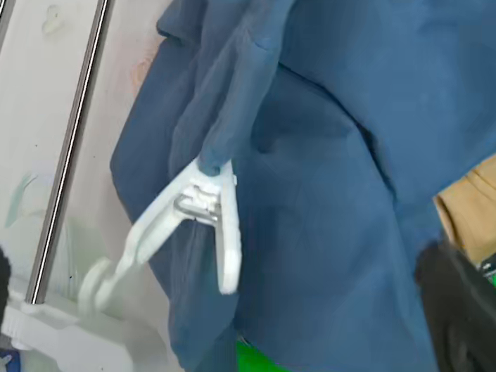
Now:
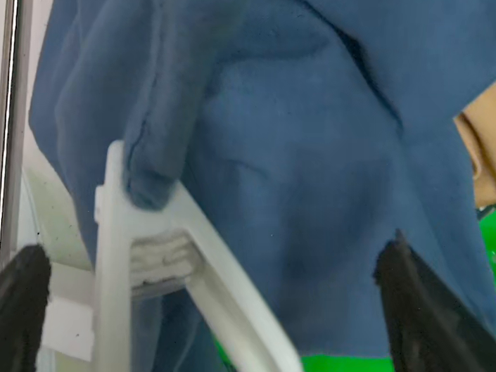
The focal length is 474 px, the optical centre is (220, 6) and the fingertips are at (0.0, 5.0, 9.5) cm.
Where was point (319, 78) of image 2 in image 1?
[342, 154]
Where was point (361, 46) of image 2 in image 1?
[373, 138]
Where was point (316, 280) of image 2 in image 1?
[324, 308]
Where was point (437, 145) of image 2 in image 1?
[421, 217]
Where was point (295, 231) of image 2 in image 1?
[313, 266]
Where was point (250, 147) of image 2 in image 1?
[288, 197]
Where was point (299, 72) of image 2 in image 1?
[328, 148]
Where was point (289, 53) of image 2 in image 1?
[323, 134]
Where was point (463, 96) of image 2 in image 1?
[441, 183]
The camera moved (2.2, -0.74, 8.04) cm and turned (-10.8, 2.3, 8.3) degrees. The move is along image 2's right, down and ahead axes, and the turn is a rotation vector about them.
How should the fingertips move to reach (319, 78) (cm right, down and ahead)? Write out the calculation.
Match in image 1: (342, 154)
Lens distortion: small, but non-square pixels can throw off triangulation
Depth by eye ≈ 15.7 cm
Right of the camera ≈ 3.3 cm
Down from the camera ≈ 2.2 cm
Offset = (right, down, depth) - fingertips = (3.3, 2.2, 15.7) - (0.0, 5.0, 9.5) = (3.3, -2.8, 6.2) cm
If I closed now, would that point be between the fingertips? no
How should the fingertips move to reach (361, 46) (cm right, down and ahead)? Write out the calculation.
Match in image 1: (373, 138)
Lens distortion: small, but non-square pixels can throw off triangulation
Depth by eye ≈ 15.8 cm
Right of the camera = (x - centre x) · depth / focal length = (361 - 220) · 15.8 / 474 = 4.7 cm
Down from the camera = (y - centre y) · depth / focal length = (46 - 6) · 15.8 / 474 = 1.3 cm
Offset = (right, down, depth) - fingertips = (4.7, 1.3, 15.8) - (0.0, 5.0, 9.5) = (4.7, -3.7, 6.3) cm
If I closed now, would that point be between the fingertips? no
